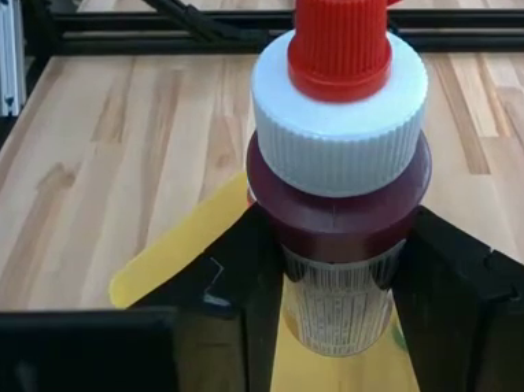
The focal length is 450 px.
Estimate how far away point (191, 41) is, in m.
0.60
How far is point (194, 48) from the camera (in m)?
0.60
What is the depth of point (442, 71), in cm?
57.9
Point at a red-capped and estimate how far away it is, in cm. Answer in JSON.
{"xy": [339, 47], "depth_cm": 5.7}
